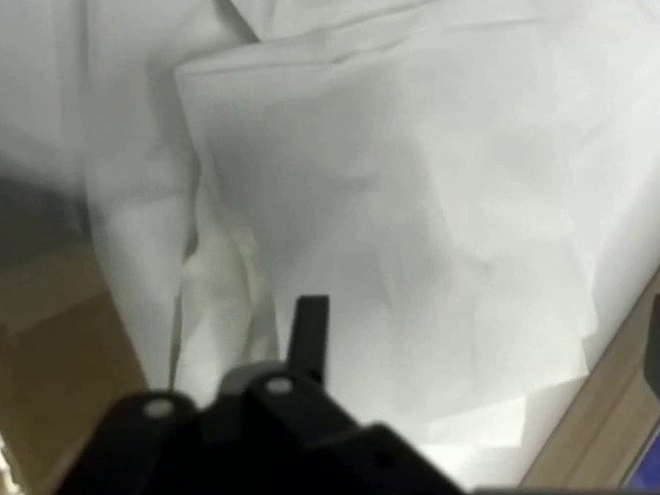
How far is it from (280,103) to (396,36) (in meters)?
0.044

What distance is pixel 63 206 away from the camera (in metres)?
0.218

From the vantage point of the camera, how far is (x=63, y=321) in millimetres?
171

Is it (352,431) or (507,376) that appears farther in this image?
(507,376)

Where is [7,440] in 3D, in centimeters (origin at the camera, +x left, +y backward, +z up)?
(6.8, -15.5, -4.1)

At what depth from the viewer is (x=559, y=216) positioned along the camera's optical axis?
10.33 inches

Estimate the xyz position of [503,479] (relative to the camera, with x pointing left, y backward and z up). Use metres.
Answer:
(-0.065, -0.267, -0.087)

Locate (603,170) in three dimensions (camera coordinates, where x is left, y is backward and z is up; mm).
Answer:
(-103, -267, 29)

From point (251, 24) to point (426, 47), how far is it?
0.057 meters

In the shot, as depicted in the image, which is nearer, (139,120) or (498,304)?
(139,120)

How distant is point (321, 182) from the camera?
0.226 metres

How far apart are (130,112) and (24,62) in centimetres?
3.2

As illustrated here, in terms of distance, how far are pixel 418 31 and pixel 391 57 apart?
0.013 meters

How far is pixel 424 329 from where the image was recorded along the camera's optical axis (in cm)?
24.5

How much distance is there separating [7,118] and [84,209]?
3.4cm

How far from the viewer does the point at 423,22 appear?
0.234 m

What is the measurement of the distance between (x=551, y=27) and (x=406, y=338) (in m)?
0.119

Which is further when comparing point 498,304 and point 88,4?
point 498,304

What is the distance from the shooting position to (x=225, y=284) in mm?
226

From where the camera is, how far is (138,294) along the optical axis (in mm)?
222

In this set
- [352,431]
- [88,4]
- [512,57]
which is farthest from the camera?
[512,57]

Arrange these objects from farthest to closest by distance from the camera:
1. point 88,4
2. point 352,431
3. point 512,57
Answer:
1. point 512,57
2. point 88,4
3. point 352,431

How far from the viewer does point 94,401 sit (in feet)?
0.565
